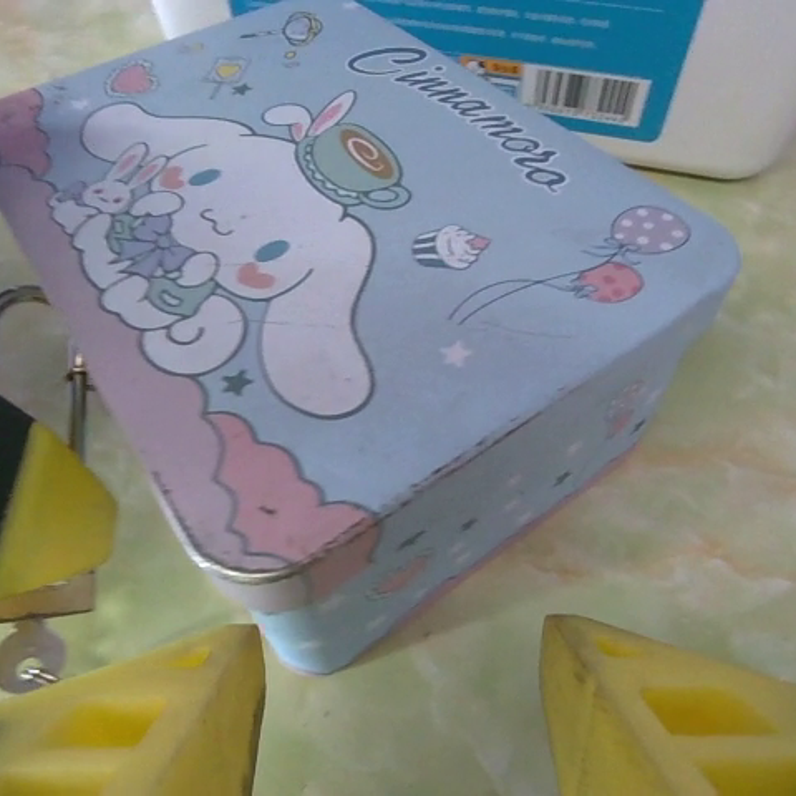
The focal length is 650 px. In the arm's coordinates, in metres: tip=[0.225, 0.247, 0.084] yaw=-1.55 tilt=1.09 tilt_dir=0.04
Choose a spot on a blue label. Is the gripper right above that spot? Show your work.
Blue label: pixel (596, 65)
Going straight down, the gripper lands at: (415, 746)
Gap right in the picture ~ 0.076 m
Gap up in the picture ~ 0.215 m
Picture right, in the arm's axes = (cos(yaw), sin(yaw)) = (cos(-1.55), sin(-1.55)) = (0.021, -1.000)
Picture up, in the arm's axes = (-sin(yaw), cos(yaw)) = (1.000, 0.021)
Move = gap right * picture right + gap up * picture up = 0.076 * (0.021, -1.000) + 0.215 * (1.000, 0.021) = (0.217, -0.071) m
New position = tip + move = (0.225, 0.247) + (0.217, -0.071) = (0.442, 0.176) m
Distance to move = sqrt(0.217**2 + (-0.071)**2) = 0.228 m
Lined up (within 0.02 m)? 0.228 >= 0.02, so no
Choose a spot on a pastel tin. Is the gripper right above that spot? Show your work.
Pastel tin: pixel (375, 310)
Going straight down, the gripper lands at: (415, 746)
Gap right in the picture ~ -0.004 m
Gap up in the picture ~ 0.066 m
Picture right, in the arm's axes = (cos(yaw), sin(yaw)) = (cos(-1.55), sin(-1.55)) = (0.021, -1.000)
Picture up, in the arm's axes = (-sin(yaw), cos(yaw)) = (1.000, 0.021)
Move = gap right * picture right + gap up * picture up = -0.004 * (0.021, -1.000) + 0.066 * (1.000, 0.021) = (0.066, 0.005) m
New position = tip + move = (0.225, 0.247) + (0.066, 0.005) = (0.291, 0.252) m
Distance to move = sqrt(0.066**2 + 0.005**2) = 0.066 m
Lined up (within 0.02 m)? 0.066 >= 0.02, so no
